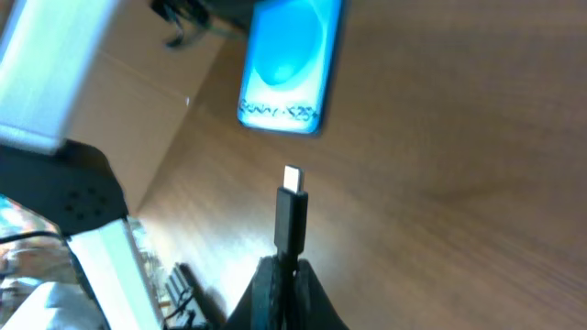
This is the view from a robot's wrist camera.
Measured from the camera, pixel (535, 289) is 280 millimetres away.
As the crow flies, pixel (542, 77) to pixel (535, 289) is 231 millimetres.
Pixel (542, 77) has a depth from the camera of 335 millimetres.
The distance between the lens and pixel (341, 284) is 406 millimetres.
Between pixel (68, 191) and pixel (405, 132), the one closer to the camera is pixel (68, 191).
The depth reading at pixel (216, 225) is 630 millimetres.
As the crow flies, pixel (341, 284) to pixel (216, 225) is 320 millimetres.
